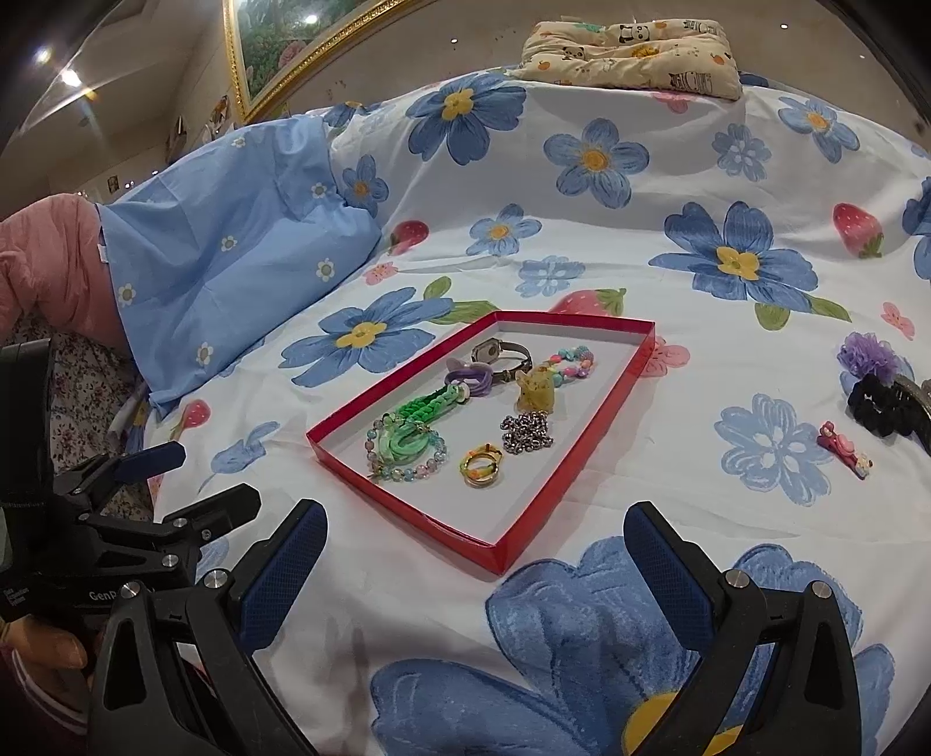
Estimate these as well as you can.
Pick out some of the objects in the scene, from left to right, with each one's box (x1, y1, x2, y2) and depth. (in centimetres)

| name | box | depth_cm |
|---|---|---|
| red shallow box | [307, 311, 655, 574] | 20.4 |
| colorful bead bracelet | [364, 413, 447, 482] | 27.3 |
| purple flower hair tie | [445, 358, 493, 397] | 34.1 |
| gold ring bracelet | [460, 444, 503, 487] | 24.1 |
| wristwatch | [471, 337, 533, 384] | 37.9 |
| colorful bead bracelet | [542, 345, 595, 388] | 33.8 |

